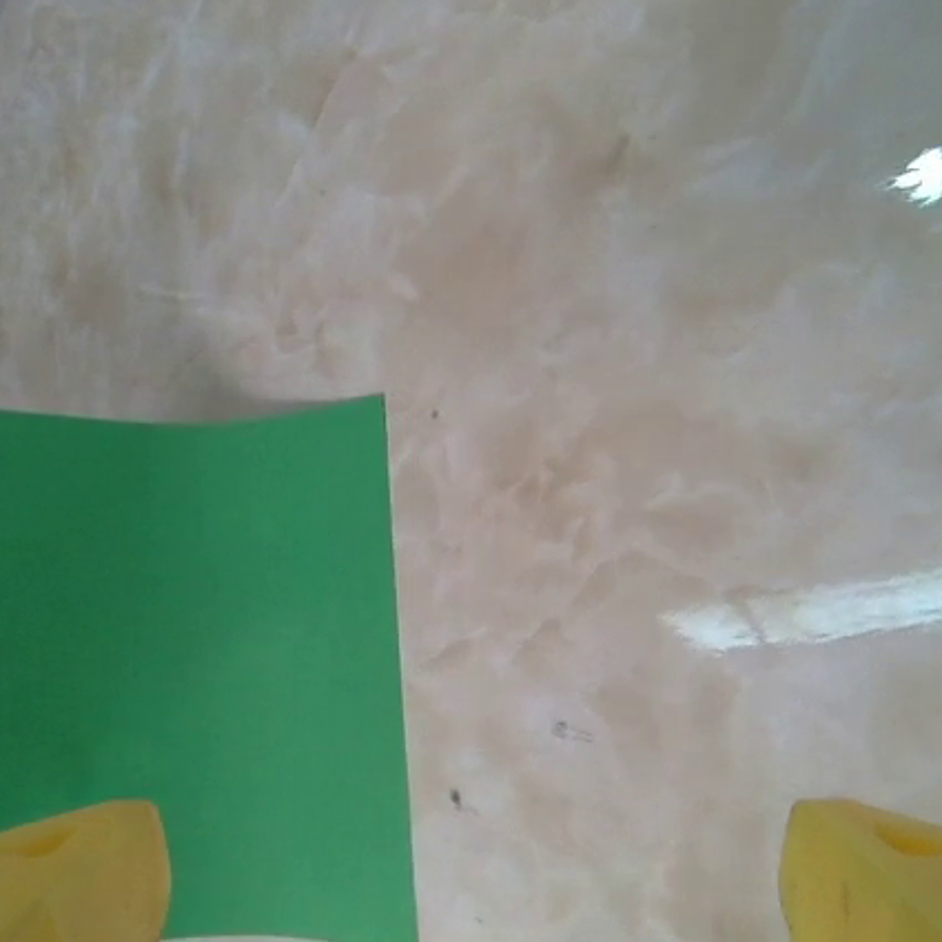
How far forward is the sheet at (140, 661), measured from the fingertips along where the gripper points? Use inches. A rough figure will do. 7 inches
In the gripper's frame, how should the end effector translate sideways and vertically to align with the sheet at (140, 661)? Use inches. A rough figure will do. left 5 inches and down 4 inches
